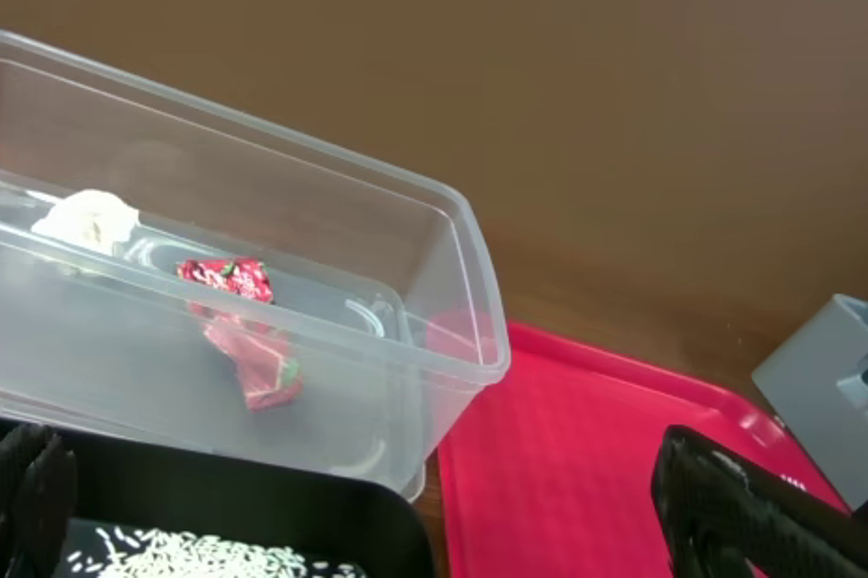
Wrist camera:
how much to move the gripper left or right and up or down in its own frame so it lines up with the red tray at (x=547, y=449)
11.3 cm right, then 20.6 cm down
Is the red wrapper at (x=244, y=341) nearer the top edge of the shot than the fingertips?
yes
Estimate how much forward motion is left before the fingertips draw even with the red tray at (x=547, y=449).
about 20.8 cm
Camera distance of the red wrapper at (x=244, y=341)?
about 23.9 cm
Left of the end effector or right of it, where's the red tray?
right
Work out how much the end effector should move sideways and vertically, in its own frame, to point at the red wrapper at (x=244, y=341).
4.7 cm left, then 6.8 cm down
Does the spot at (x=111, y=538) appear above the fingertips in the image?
no
